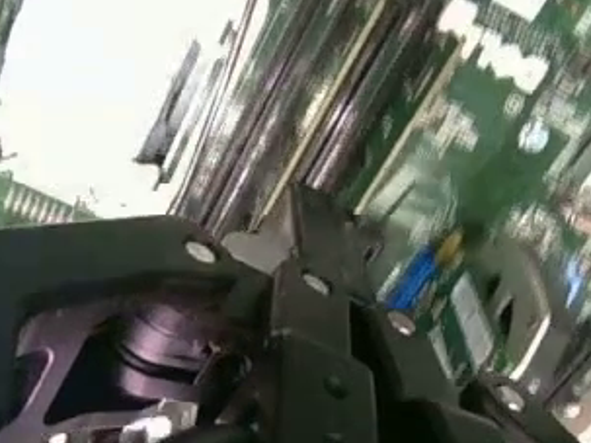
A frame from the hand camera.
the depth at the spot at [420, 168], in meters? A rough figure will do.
about 0.23 m

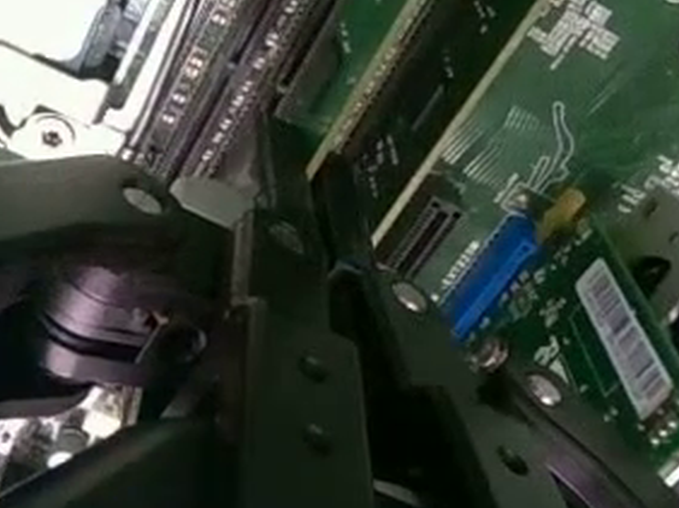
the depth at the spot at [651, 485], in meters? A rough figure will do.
about 0.11 m

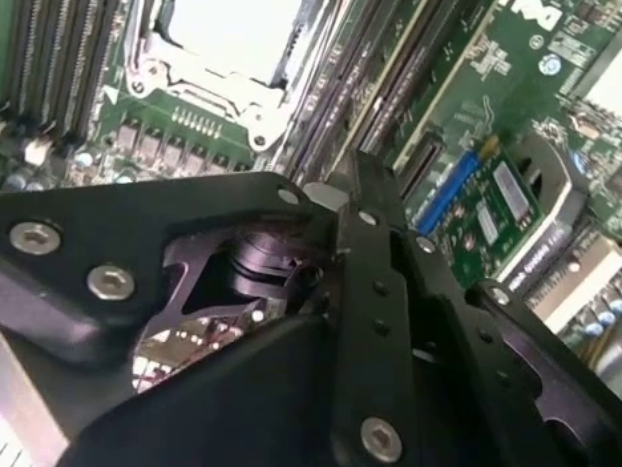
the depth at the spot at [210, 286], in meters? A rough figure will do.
about 0.11 m

